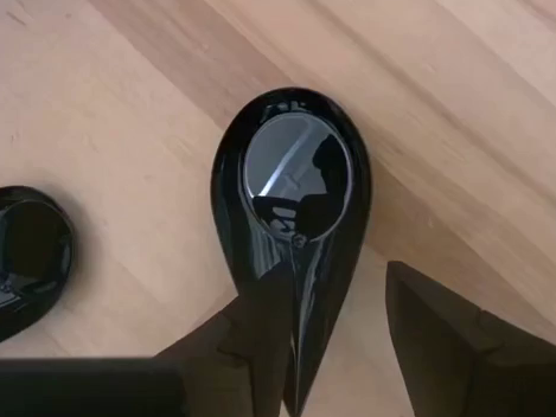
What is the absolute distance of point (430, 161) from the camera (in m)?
0.120

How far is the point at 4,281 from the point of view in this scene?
0.145 meters

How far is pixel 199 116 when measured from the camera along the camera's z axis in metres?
0.138

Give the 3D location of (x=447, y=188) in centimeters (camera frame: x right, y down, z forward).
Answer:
(5.4, -0.6, 11.9)

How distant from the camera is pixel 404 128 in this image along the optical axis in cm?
12.1

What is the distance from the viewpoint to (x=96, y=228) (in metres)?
0.152

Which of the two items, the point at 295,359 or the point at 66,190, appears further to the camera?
the point at 66,190

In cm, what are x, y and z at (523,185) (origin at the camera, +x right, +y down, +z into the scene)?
(7.6, -0.7, 11.3)

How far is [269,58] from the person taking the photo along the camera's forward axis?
129mm

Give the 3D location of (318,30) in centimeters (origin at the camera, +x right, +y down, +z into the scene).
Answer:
(1.3, -5.8, 12.4)

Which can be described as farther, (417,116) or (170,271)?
(170,271)

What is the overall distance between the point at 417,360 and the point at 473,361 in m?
0.023

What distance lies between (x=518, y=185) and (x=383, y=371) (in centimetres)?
7.6

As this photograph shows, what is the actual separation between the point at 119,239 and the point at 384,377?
0.110 m

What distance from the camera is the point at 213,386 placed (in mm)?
40

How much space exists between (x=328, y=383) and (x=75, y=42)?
6.11 inches

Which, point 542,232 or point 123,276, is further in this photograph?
point 123,276

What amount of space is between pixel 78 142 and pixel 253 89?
2.81 inches

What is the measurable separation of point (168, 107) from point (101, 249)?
61 millimetres

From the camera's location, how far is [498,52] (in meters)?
0.111

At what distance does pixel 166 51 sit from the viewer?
13.8 centimetres
